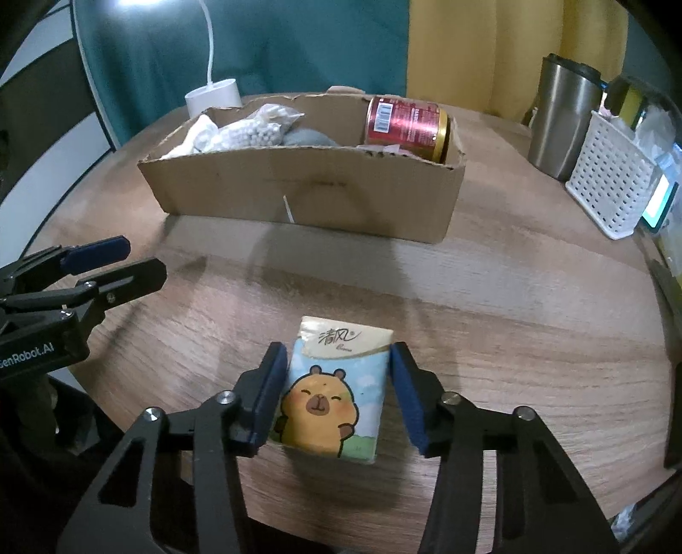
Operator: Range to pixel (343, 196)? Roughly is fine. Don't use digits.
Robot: sixteen centimetres
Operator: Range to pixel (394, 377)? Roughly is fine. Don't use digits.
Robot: eleven centimetres
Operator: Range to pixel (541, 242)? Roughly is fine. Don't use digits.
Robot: eighteen centimetres
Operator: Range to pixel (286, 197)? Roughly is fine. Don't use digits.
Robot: seventeen centimetres
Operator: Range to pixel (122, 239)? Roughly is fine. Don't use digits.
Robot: fifteen centimetres
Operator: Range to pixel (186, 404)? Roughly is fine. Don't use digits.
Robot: twelve centimetres
